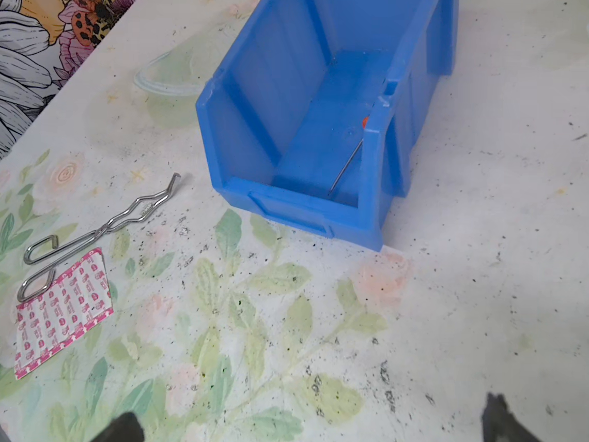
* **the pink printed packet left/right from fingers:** Left by 26 cm
